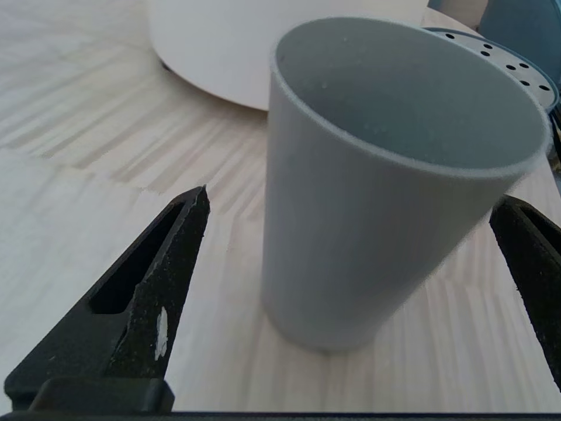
* **camera-to-spot at [477, 124] distance:** 126 mm
* **the spot at [200, 323] vs the spot at [360, 282] nearer:** The spot at [360, 282]
* **line length the spot at [518, 383] to the spot at [218, 134]:** 232 mm
* **shallower of the spot at [54, 64] and the spot at [518, 383]:** The spot at [518, 383]
* **farthest of the spot at [451, 331] and the spot at [218, 134]:** The spot at [218, 134]
* **3D distance between the spot at [200, 323] and the spot at [451, 331]:** 123 mm
